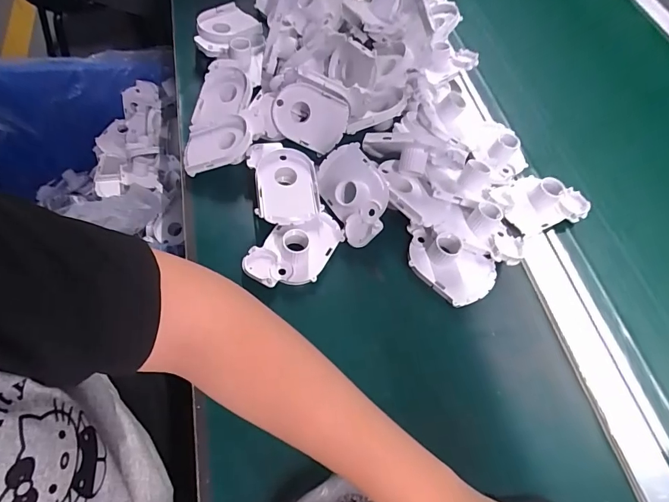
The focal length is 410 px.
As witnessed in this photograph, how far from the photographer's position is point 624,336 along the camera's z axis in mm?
438

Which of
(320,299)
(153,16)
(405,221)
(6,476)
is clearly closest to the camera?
(6,476)

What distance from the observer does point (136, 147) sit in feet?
2.21

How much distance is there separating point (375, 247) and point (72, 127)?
651 mm

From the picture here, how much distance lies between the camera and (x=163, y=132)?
695 millimetres

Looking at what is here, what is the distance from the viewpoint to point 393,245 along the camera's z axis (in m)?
0.44

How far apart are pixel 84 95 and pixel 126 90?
0.08 meters

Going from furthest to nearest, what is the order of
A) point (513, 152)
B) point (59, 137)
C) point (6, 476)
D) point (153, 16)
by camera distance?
point (153, 16) > point (59, 137) > point (513, 152) > point (6, 476)

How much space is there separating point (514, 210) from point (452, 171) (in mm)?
79

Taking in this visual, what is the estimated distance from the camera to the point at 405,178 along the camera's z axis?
0.46 m

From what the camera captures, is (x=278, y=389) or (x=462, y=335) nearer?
(x=278, y=389)

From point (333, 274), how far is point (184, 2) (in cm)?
60.5

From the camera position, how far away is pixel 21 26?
1033 millimetres

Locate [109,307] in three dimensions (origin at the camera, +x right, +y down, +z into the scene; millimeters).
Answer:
(-126, 32, 217)

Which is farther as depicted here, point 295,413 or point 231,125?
point 231,125

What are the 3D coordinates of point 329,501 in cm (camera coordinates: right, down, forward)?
(-0.5, 17.8, 29.2)

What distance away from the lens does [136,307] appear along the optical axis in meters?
0.23

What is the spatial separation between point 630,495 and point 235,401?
1.086 feet

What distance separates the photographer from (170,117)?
70.0cm

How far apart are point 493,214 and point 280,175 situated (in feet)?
0.74

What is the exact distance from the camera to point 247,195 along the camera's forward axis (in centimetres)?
45.7

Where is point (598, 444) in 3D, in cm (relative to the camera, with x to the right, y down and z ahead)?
(22.7, 16.8, 38.0)

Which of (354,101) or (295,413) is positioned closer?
(295,413)
